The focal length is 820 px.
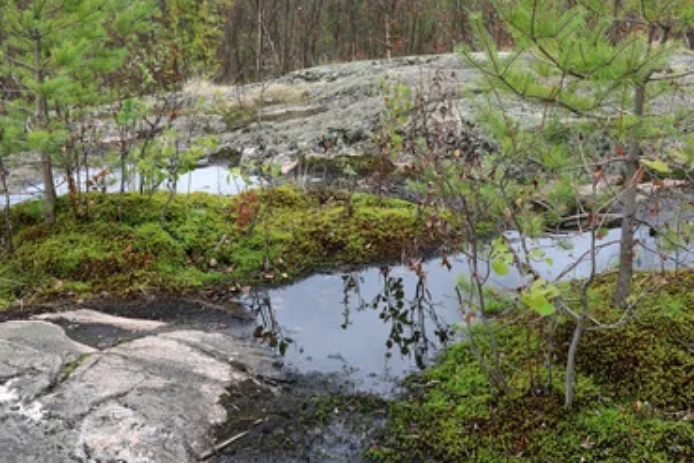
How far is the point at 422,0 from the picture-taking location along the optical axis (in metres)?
14.6

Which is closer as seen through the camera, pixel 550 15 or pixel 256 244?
pixel 550 15

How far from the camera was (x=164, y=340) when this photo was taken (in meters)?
4.30

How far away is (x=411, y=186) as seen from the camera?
4.65 metres

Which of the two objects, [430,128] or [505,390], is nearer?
[505,390]

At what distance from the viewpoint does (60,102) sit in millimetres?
5420

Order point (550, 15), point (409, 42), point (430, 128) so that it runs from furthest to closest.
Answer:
1. point (409, 42)
2. point (430, 128)
3. point (550, 15)

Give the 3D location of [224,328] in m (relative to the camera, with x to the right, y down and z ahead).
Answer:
(-0.68, 0.54, 4.70)

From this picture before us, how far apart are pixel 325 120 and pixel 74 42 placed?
356cm

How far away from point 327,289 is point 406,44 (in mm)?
9616

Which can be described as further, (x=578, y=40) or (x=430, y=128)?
(x=430, y=128)

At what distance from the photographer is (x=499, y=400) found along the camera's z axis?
363 centimetres

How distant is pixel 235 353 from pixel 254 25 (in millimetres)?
12655

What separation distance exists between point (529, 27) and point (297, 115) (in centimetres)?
612

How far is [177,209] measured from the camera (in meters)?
6.04

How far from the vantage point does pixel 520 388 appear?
3673 millimetres

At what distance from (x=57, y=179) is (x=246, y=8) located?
31.8 feet

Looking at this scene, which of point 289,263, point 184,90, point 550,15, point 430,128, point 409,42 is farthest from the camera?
point 409,42

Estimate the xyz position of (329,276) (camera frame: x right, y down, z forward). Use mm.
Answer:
(-112, 290, 5416)

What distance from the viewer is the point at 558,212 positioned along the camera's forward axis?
385 centimetres

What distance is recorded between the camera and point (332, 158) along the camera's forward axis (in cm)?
761

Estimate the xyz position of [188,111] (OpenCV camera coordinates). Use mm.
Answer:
(-1804, -1379, 9506)

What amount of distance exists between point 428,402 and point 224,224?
103 inches
